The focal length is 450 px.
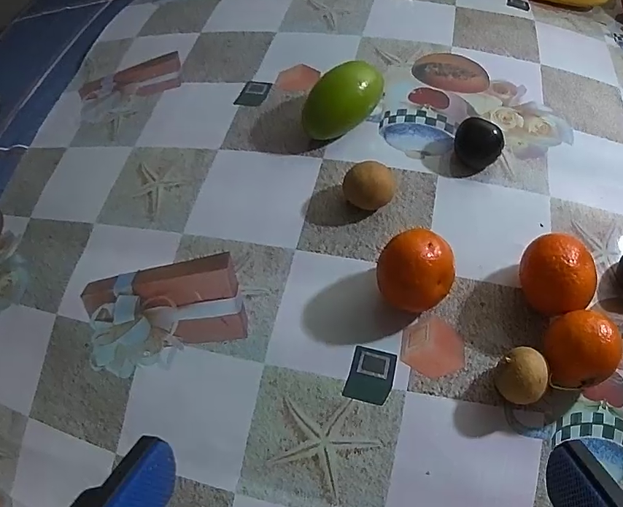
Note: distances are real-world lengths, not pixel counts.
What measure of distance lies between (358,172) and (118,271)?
0.146m

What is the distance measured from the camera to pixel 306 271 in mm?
229

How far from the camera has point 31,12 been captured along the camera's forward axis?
47.5 cm

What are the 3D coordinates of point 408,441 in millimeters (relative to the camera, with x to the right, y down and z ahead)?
(42, 82, 182)

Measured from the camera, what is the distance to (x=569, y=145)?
249mm

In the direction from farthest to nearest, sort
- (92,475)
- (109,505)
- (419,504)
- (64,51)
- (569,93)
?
(64,51) → (569,93) → (92,475) → (419,504) → (109,505)

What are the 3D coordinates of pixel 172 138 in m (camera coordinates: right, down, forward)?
(-0.095, -0.079, 0.289)

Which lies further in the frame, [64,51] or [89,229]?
[64,51]

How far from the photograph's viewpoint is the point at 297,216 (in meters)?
0.245

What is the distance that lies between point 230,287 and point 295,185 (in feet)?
0.229

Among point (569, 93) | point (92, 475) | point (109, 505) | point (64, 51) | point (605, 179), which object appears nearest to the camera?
point (109, 505)

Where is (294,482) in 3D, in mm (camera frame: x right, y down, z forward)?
(-9, 100, 180)

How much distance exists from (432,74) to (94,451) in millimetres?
311

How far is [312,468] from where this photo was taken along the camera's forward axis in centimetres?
18.2

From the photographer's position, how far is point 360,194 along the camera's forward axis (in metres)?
0.228

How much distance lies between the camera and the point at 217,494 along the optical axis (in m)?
0.181

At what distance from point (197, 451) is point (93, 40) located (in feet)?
1.319

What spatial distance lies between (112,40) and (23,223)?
0.635 feet

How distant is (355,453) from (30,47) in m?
0.540

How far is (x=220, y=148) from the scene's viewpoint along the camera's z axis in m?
0.277

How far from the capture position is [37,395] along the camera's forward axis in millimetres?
215

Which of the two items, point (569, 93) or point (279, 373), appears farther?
point (569, 93)

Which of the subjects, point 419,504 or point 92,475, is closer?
point 419,504
